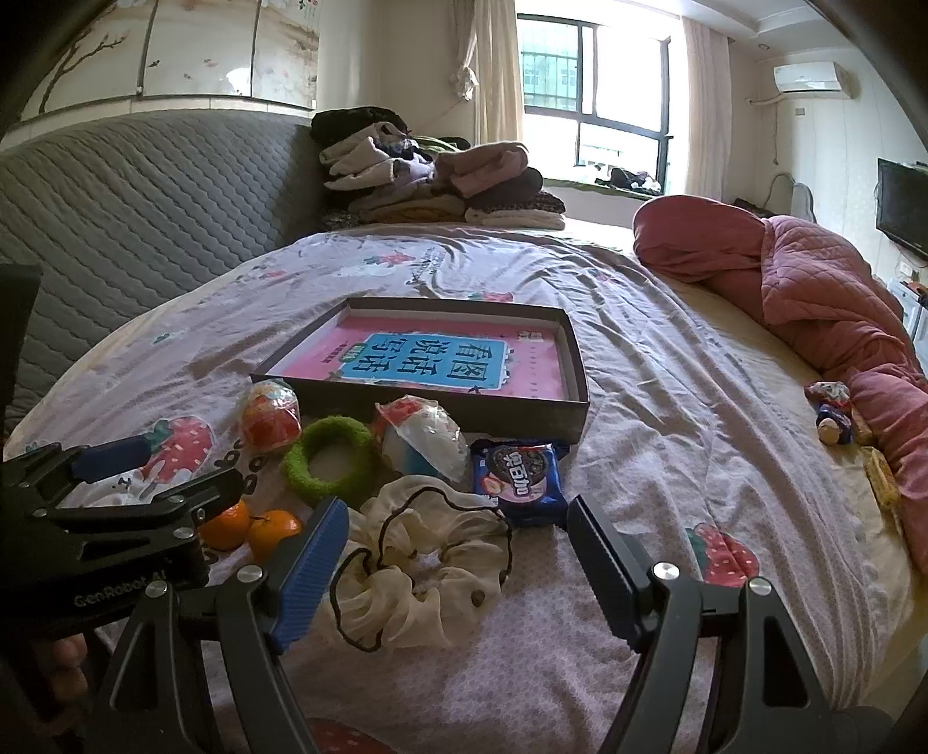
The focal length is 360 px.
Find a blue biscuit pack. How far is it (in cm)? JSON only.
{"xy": [517, 472], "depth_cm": 21.4}
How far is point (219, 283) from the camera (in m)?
0.673
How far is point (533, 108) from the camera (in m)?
2.434
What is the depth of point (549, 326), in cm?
44.3
